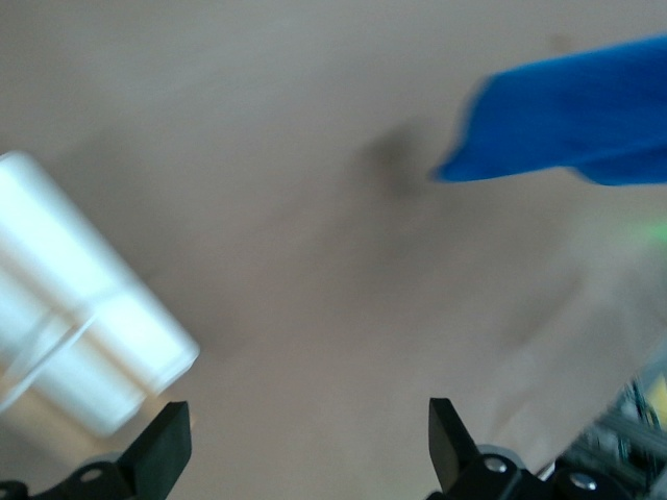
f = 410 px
Okay, pixel x=437, y=266 versus pixel x=109, y=451: which one's closer to the camera? Reply in plain English.
For pixel x=437, y=266 versus pixel x=109, y=451, closer to the camera is pixel x=109, y=451.

need distance pixel x=597, y=219 to pixel x=343, y=28
Reply in plain English.
Straight-line distance, pixel x=597, y=219 to pixel x=343, y=28: 57.6 cm.

Which is at less depth: pixel x=399, y=384 or pixel x=597, y=219? Reply in plain English.
Measured from the camera, the closer of pixel x=399, y=384 and pixel x=597, y=219 is pixel x=399, y=384.

